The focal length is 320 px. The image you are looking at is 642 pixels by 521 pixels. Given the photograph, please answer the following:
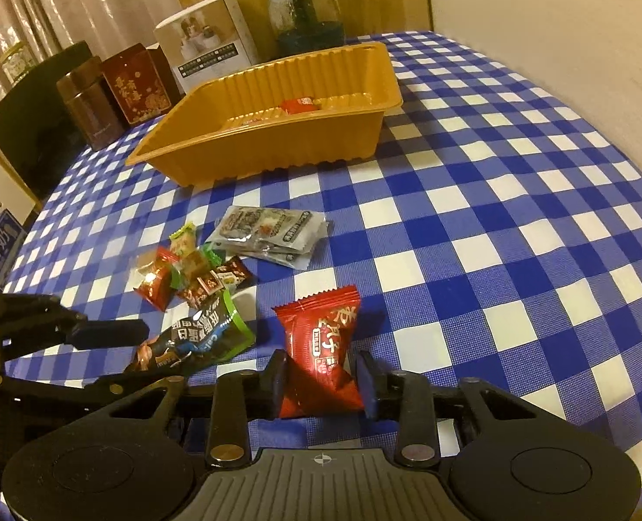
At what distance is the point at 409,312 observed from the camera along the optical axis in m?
0.18

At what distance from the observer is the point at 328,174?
0.28 meters

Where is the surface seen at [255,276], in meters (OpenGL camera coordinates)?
(-0.047, -0.011, -0.229)

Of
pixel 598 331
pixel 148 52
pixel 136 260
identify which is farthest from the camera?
pixel 148 52

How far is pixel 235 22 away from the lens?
43.0 centimetres

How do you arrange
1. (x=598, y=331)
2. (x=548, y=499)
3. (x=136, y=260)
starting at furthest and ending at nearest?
1. (x=136, y=260)
2. (x=598, y=331)
3. (x=548, y=499)

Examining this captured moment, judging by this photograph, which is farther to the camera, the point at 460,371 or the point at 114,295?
the point at 114,295

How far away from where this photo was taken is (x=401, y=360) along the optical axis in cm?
16.6

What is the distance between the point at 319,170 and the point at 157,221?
0.587 ft

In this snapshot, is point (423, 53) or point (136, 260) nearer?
point (136, 260)

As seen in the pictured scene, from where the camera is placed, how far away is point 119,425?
0.06 meters

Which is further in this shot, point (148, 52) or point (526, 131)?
point (148, 52)

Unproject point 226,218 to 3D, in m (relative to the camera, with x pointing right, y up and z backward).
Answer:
(-0.073, 0.033, -0.246)

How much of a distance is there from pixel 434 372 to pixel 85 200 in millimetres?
523

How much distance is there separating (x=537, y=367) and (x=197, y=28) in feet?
2.01

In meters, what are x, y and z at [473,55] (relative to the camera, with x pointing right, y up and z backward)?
(0.258, 0.356, -0.431)

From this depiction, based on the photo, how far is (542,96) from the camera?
0.31m

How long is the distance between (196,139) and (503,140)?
0.950ft

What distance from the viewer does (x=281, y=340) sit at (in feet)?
0.63

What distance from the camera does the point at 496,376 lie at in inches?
5.74

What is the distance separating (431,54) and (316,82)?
0.24 m

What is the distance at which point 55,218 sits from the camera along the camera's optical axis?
0.41 meters

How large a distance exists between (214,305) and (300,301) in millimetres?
66
